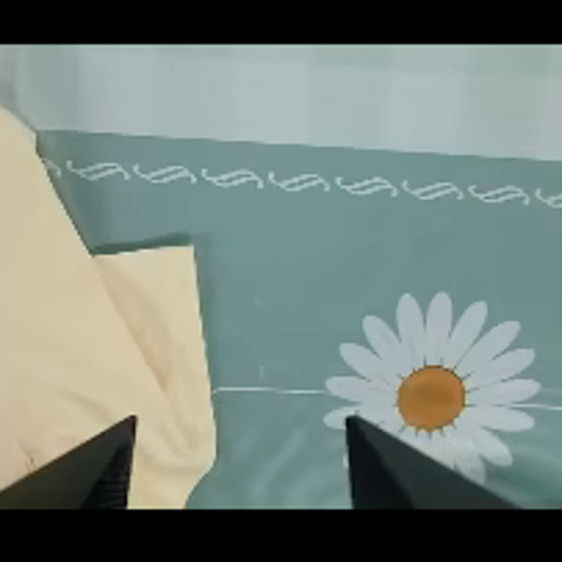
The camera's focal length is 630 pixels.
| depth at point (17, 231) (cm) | 33.4 |
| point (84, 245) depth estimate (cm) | 33.8 |
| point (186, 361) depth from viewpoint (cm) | 35.2 |
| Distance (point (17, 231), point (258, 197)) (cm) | 13.0 |
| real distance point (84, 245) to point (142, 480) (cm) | 14.0 |
